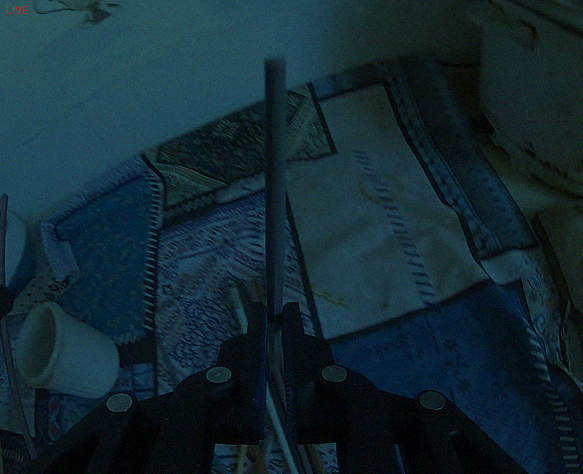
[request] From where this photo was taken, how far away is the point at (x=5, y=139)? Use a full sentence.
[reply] In camera coordinates, the point at (x=5, y=139) has a depth of 12.0 inches.
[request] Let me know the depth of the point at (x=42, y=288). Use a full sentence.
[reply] Measured from the camera, the point at (x=42, y=288) is 14.9 inches away.
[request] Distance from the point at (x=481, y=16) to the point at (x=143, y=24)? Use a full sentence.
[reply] The distance of the point at (x=143, y=24) from the point at (x=481, y=16) is about 13.8 inches.
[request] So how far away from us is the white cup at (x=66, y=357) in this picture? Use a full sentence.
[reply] The range from the camera to the white cup at (x=66, y=357) is 8.7 inches.
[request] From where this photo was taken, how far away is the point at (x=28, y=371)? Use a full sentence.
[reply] The photo places the point at (x=28, y=371) at a depth of 8.5 inches.
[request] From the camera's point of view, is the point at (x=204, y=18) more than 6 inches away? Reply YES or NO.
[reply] YES
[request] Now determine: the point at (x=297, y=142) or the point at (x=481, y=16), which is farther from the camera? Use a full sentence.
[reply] Ranking the point at (x=297, y=142) and the point at (x=481, y=16) by depth, the farther comes out as the point at (x=297, y=142).
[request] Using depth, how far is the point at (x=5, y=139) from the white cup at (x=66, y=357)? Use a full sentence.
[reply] The distance from the point at (x=5, y=139) to the white cup at (x=66, y=357) is 13.7 inches.
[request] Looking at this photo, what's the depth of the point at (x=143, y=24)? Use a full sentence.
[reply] The point at (x=143, y=24) sits 10.3 inches from the camera.
